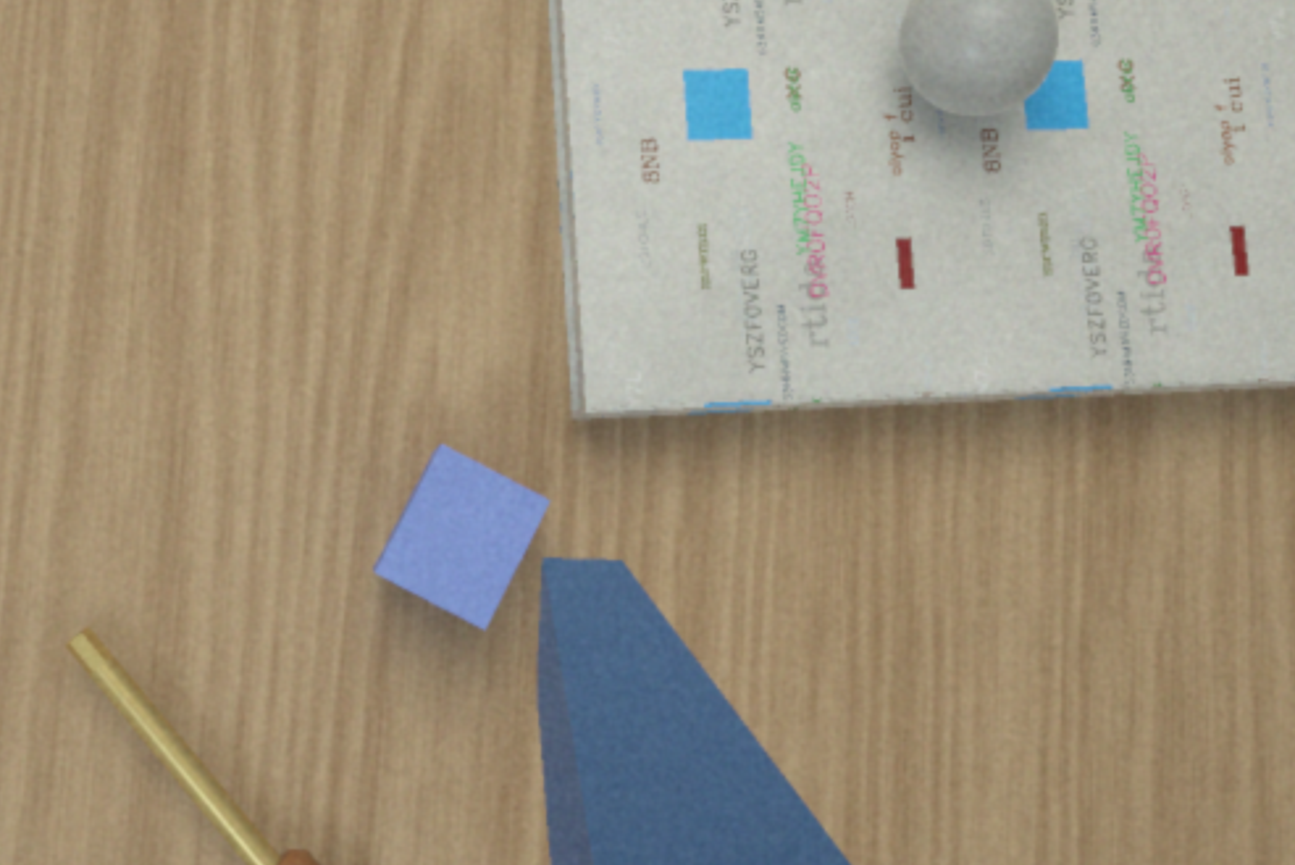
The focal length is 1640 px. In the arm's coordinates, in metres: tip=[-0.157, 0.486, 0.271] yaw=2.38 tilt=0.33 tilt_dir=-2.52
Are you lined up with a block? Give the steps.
Block: at (460, 535)
Spot straight below the gripper: (278, 557)
Offset right in the picture ≈ 0.046 m
Offset up in the picture ≈ 0.008 m
Picture right, in the arm's axes = (cos(yaw), sin(yaw)) = (cos(2.38), sin(2.38)) = (-0.724, 0.690)
Picture up, in the arm's axes = (-sin(yaw), cos(yaw)) = (-0.690, -0.724)
Move = offset right * picture right + offset up * picture up = 0.046 * (-0.724, 0.690) + 0.008 * (-0.690, -0.724) = (-0.039, 0.026) m
Goal = tip + move = (-0.157, 0.486) + (-0.039, 0.026) = (-0.196, 0.512) m
Length of the move = sqrt((-0.039)^2 + 0.026^2) = 0.047 m
Lined up (within 0.02 m)? 0.047 >= 0.02, so no
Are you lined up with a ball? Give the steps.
Ball: at (978, 38)
Spot straight below the gripper: (278, 557)
Offset right in the picture ≈ 0.170 m
Offset up in the picture ≈ 0.133 m
Picture right, in the arm's axes = (cos(yaw), sin(yaw)) = (cos(2.38), sin(2.38)) = (-0.724, 0.690)
Picture up, in the arm's axes = (-sin(yaw), cos(yaw)) = (-0.690, -0.724)
Move = offset right * picture right + offset up * picture up = 0.170 * (-0.724, 0.690) + 0.133 * (-0.690, -0.724) = (-0.215, 0.021) m
Goal = tip + move = (-0.157, 0.486) + (-0.215, 0.021) = (-0.372, 0.507) m
Length of the move = sqrt((-0.215)^2 + 0.021^2) = 0.216 m
Lined up (within 0.02 m)? 0.216 >= 0.02, so no
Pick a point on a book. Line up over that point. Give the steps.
Book: at (931, 222)
Spot straight below the gripper: (278, 557)
Offset right in the picture ≈ 0.171 m
Offset up in the picture ≈ 0.094 m
Picture right, in the arm's axes = (cos(yaw), sin(yaw)) = (cos(2.38), sin(2.38)) = (-0.724, 0.690)
Picture up, in the arm's axes = (-sin(yaw), cos(yaw)) = (-0.690, -0.724)
Move = offset right * picture right + offset up * picture up = 0.171 * (-0.724, 0.690) + 0.094 * (-0.690, -0.724) = (-0.189, 0.050) m
Goal = tip + move = (-0.157, 0.486) + (-0.189, 0.050) = (-0.346, 0.536) m
Length of the move = sqrt((-0.189)^2 + 0.050^2) = 0.196 m
Lined up before moving (within 0.02 m)? 0.196 >= 0.02, so no
